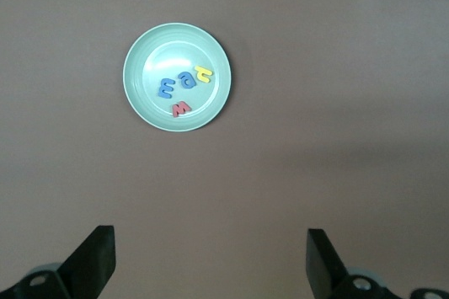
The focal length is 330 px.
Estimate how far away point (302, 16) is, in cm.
60.7
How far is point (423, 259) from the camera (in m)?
0.674
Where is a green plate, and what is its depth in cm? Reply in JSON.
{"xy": [177, 72], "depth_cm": 62.1}
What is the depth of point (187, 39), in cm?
60.9
